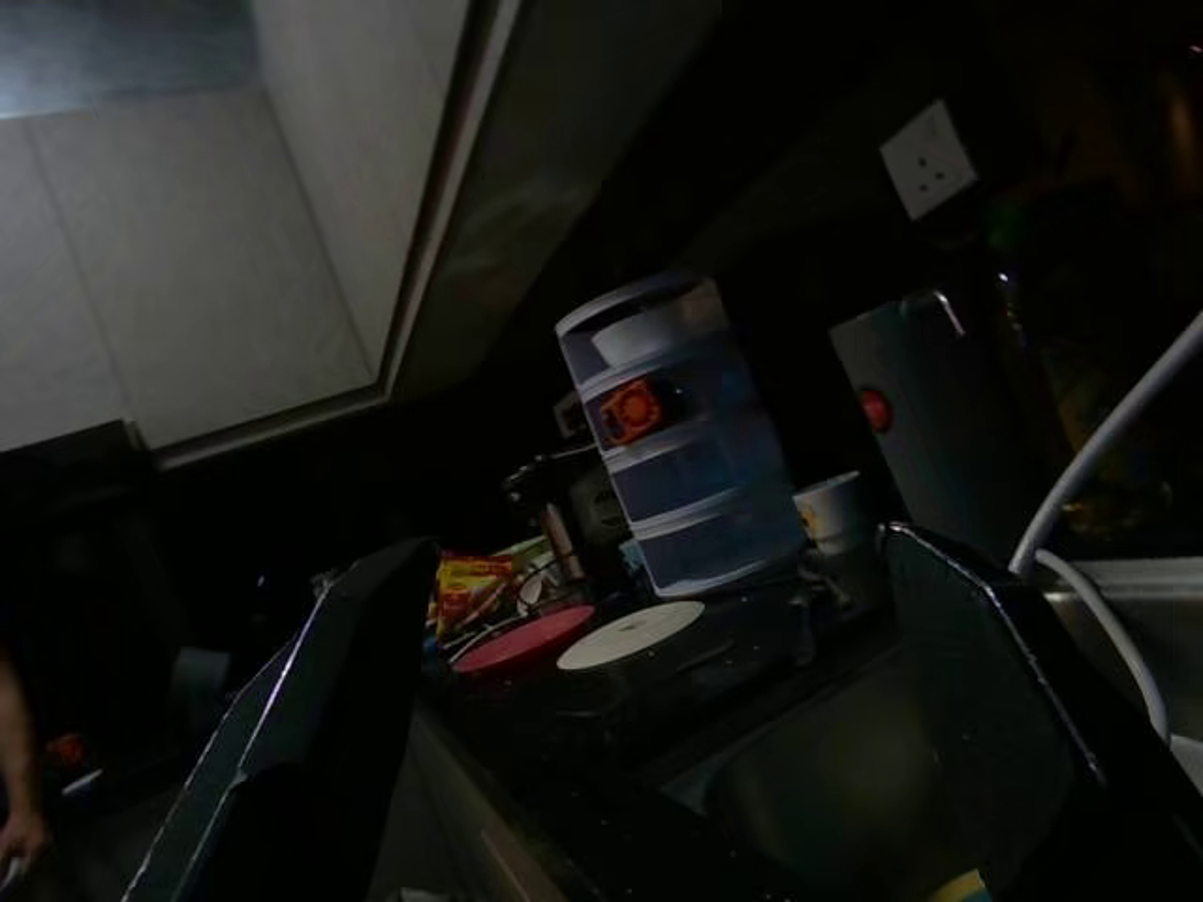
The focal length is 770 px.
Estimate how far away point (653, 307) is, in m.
0.998
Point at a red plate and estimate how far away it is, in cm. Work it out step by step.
Location: (549, 634)
Edge pixels: (457, 671), (591, 617)
Apparent size = √((591 - 457)² + (671 - 617)²) = 144 px
Real size ≈ 19.6 cm
Depth = focal length × real size / apparent size = 770 × 19.6 / 144 = 104.8 cm
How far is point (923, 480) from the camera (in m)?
0.669
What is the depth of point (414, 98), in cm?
86.3
